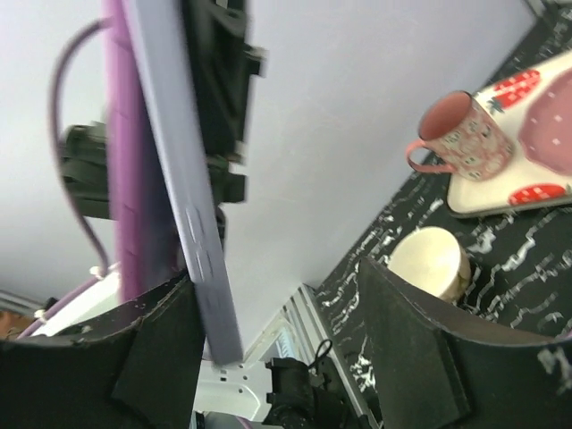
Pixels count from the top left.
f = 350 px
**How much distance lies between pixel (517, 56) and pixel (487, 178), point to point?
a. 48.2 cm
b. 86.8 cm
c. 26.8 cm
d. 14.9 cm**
c

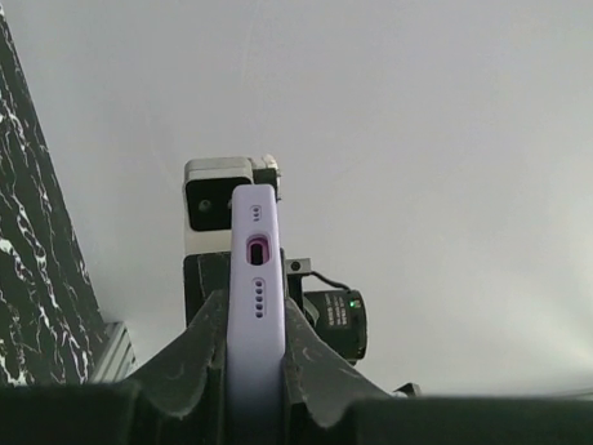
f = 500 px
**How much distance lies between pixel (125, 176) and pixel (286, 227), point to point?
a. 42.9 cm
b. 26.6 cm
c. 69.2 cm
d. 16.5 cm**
b

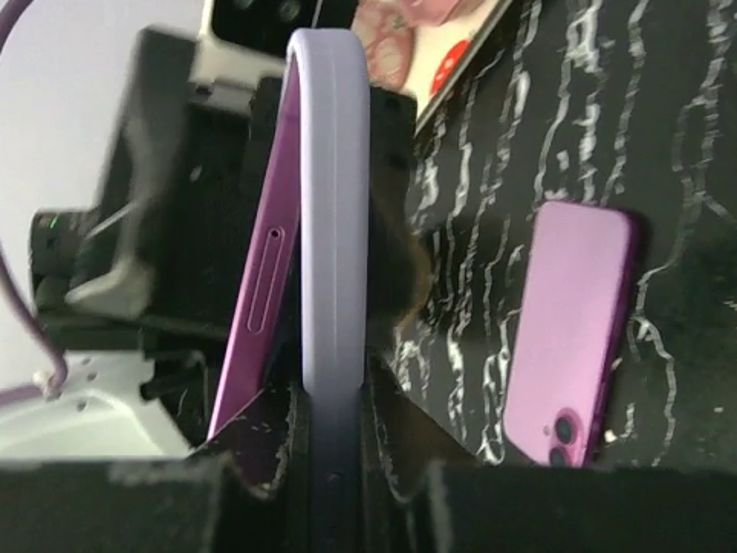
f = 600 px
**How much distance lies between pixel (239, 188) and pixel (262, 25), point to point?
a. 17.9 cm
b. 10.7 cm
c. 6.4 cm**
c

